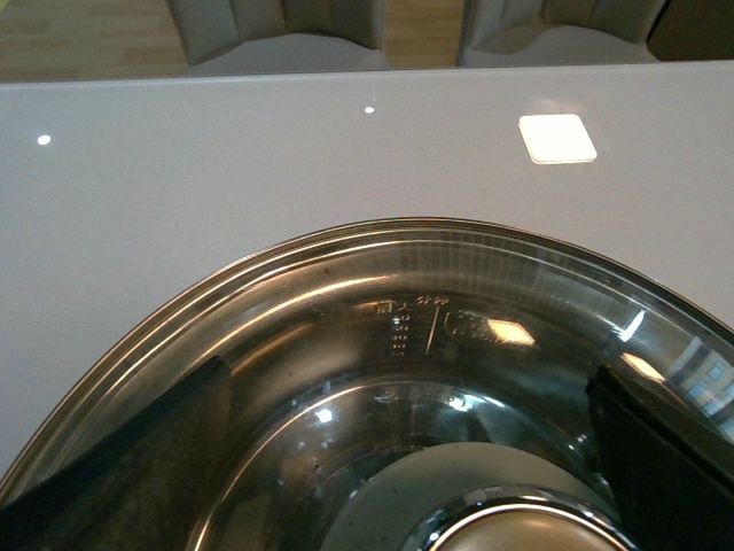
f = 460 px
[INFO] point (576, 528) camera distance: 7.3 centimetres
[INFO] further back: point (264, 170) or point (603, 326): point (264, 170)
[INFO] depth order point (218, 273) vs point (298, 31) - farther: point (298, 31)
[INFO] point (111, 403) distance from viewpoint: 14.0 centimetres
